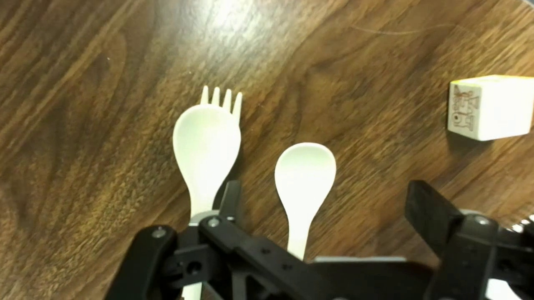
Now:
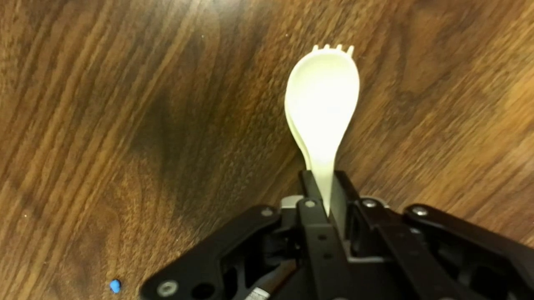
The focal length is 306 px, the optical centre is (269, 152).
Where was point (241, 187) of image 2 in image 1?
[130, 210]
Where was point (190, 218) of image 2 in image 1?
[72, 232]
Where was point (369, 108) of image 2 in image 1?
[264, 154]
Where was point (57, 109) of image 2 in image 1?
out of view
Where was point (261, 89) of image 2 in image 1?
[160, 117]
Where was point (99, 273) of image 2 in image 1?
out of view
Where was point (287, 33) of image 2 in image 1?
[190, 71]
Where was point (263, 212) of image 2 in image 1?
on the gripper
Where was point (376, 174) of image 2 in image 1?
[268, 219]
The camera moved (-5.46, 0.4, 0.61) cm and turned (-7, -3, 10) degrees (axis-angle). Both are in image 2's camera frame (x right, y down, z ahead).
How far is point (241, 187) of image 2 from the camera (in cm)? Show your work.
In image 1: (130, 210)
Lens distortion: small
Corrected for the turn = (130, 210) rotated by (7, 3, -10) degrees = (160, 192)
Disparity in x = 160 - 241 = -81 px
Pixels from centre = 160 - 269 = -109 px
Depth = (focal length * move right - pixels from centre * move ahead) / disparity = (306 * (-5.46) - (-109) * 0.61) / (-81) = (-1670.76 - (-66.49)) / (-81) = -1604.27 / (-81) = 19.8 cm
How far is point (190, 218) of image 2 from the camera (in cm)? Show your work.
In image 1: (72, 232)
Lens distortion: small
Corrected for the turn = (72, 232) rotated by (7, 3, -10) degrees = (112, 221)
Disparity in x = 112 - 190 = -78 px
Pixels from centre = 112 - 269 = -157 px
Depth = (focal length * move right - pixels from centre * move ahead) / disparity = (306 * (-5.46) - (-157) * 0.61) / (-78) = (-1670.76 - (-95.77)) / (-78) = -1574.99 / (-78) = 20.2 cm
